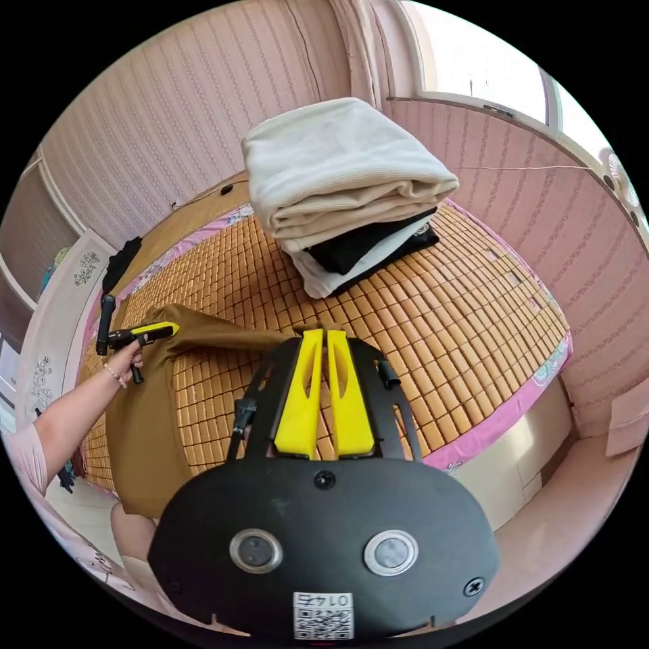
Q: Estimate the distance between the camera and the surface at (422,389).
A: 27.3 centimetres.
Q: Estimate the distance between the camera and the surface at (373,258).
A: 35.7 centimetres.
Q: Estimate the distance between the camera and the surface at (222,351).
A: 37.2 centimetres.
